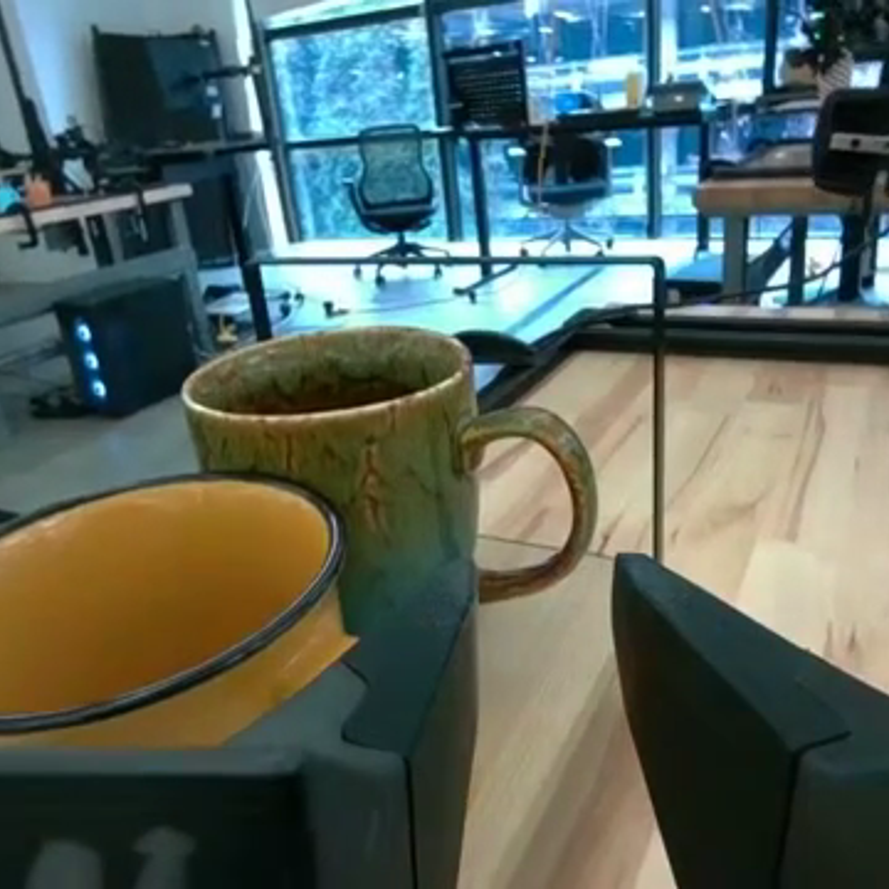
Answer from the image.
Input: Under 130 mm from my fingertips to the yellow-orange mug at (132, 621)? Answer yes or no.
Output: No.
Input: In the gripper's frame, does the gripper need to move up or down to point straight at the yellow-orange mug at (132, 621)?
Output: Down.
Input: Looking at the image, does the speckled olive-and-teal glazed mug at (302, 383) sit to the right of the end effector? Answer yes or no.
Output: No.
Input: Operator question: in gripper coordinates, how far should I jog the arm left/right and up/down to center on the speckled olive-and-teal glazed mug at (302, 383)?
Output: Left: 3.0 in, down: 1.1 in.
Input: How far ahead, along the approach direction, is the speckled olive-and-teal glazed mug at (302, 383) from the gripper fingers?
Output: About 8.3 in.
